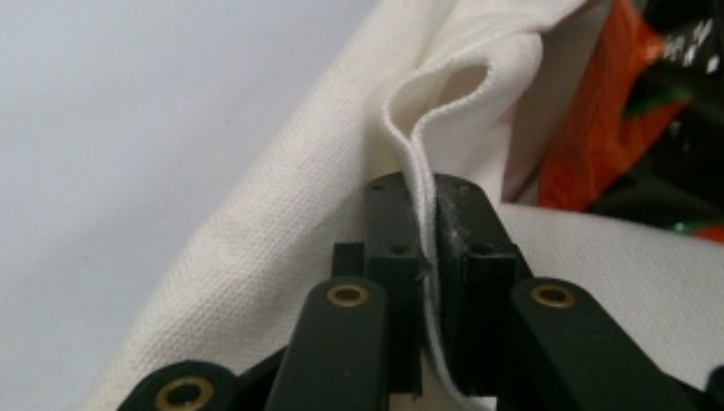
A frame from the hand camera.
Give me the depth of point column 268, row 238. No need to be exact.
=> Approx. 102mm.
Give me the depth of point column 126, row 309. No need to be exact.
=> Approx. 133mm.
Give me the depth of point column 446, row 277. No need to be exact.
=> Approx. 87mm.
